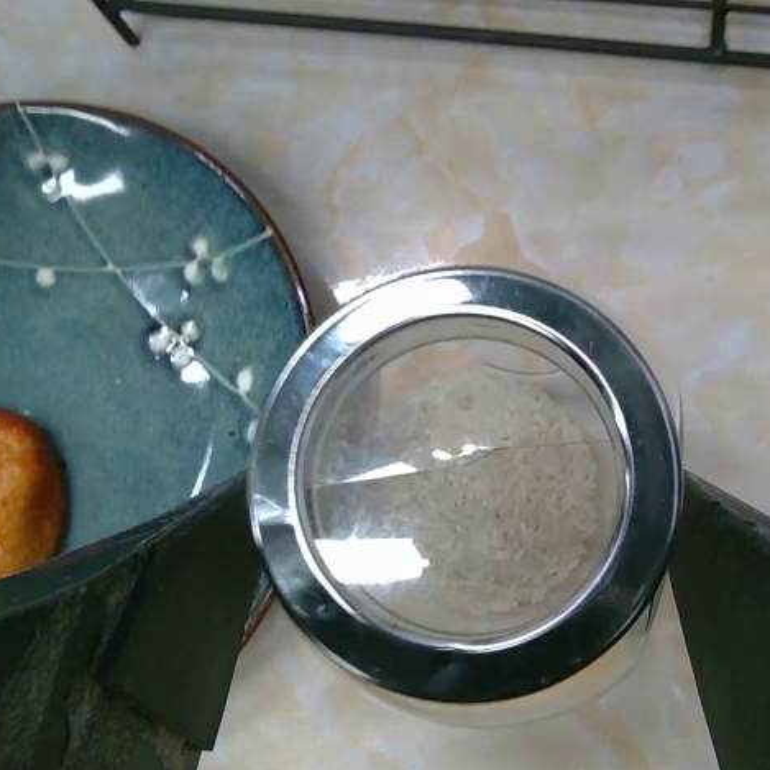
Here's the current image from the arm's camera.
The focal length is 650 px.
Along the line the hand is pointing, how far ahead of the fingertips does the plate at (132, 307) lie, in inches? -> 3.1
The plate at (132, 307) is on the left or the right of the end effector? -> left
